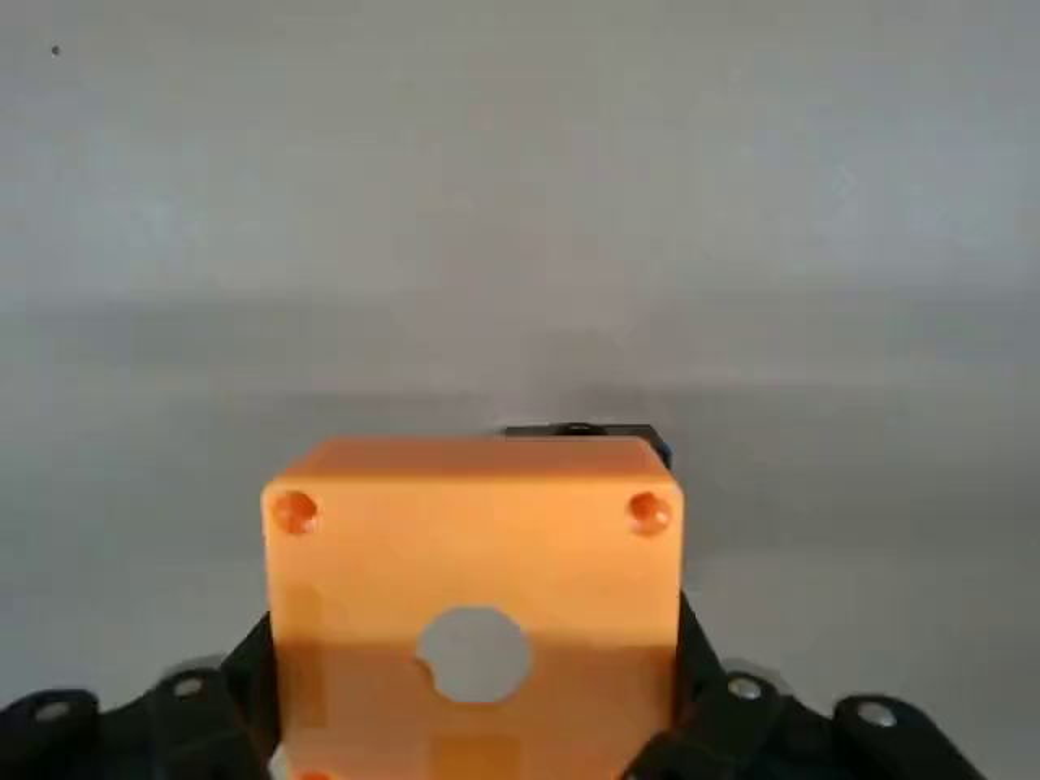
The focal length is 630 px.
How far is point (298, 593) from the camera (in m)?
0.116
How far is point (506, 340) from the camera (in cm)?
27.9
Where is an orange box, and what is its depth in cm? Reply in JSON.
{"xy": [387, 532], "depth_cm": 11.5}
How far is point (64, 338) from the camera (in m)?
0.283
